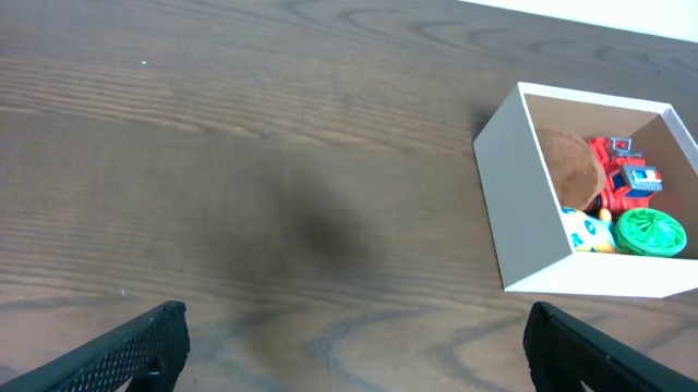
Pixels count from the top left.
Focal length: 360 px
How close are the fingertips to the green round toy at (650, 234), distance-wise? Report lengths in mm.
About 363 millimeters
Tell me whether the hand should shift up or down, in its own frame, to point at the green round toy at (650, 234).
Down
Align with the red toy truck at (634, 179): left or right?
Right
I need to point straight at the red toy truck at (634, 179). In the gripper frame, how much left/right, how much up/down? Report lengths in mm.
Right: 292 millimeters, then down: 71 millimeters
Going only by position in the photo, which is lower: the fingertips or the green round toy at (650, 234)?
The fingertips
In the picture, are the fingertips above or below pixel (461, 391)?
Above
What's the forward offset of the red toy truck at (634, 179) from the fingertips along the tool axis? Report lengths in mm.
About 263 millimeters
